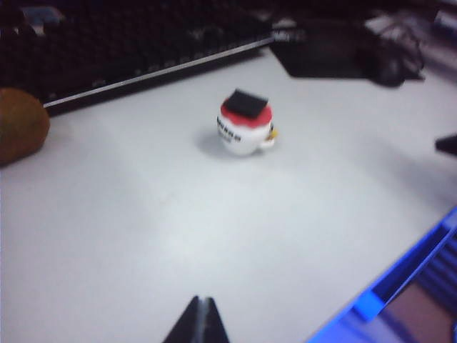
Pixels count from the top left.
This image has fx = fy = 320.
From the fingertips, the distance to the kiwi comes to 25.3 centimeters.
